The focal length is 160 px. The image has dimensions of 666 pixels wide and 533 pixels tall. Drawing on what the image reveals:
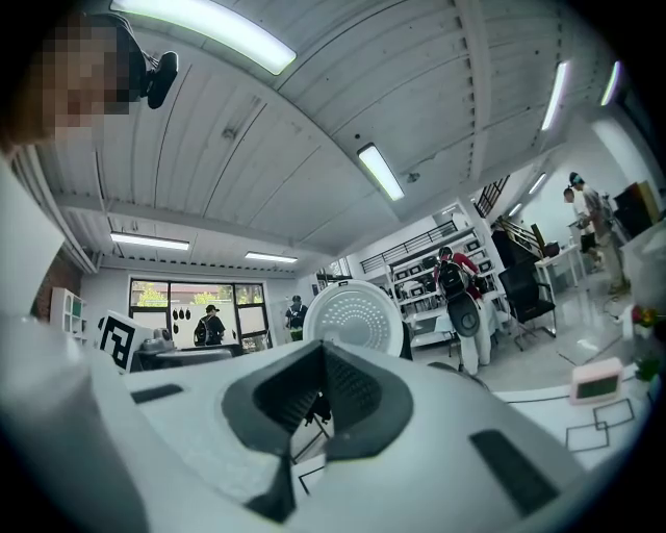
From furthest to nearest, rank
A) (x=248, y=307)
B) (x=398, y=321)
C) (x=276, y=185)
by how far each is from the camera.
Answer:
(x=248, y=307) > (x=276, y=185) > (x=398, y=321)

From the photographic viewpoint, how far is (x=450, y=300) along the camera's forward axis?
4.686 ft

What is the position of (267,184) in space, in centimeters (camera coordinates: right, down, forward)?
(-72.1, -104.5, 183.4)

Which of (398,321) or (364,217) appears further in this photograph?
(364,217)

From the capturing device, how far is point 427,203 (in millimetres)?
2985

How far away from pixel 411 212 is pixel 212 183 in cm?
373.9

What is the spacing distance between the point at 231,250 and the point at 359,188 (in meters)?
2.774

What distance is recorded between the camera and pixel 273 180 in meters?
1.798

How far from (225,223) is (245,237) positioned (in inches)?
16.09

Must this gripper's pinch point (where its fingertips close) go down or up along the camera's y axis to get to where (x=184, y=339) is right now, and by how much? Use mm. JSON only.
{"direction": "down", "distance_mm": 1635}

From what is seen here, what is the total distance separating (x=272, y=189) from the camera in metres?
1.933

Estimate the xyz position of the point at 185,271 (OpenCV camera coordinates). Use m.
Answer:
(-3.219, 0.124, 2.973)

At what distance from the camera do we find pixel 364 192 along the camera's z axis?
2384 mm

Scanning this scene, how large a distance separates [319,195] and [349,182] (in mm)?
469

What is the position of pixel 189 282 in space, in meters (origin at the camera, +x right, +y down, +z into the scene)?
(-3.297, 0.413, 3.175)

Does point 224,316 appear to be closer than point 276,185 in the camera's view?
No

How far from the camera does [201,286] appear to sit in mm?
3383

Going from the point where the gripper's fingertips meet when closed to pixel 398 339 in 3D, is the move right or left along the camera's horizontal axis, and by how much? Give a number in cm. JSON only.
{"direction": "right", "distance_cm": 20.2}

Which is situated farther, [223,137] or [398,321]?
[223,137]

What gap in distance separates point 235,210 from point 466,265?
311.9 cm

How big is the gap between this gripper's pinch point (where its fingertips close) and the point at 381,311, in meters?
0.349

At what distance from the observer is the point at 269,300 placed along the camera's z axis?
442.9cm

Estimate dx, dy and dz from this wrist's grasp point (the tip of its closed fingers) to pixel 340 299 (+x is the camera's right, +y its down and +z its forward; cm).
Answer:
(5.0, 3.3, 29.1)

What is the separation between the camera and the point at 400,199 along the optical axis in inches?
108.20

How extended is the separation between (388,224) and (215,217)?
3517 mm

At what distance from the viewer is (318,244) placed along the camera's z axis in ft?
12.468

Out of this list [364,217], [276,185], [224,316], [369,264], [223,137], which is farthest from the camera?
[369,264]
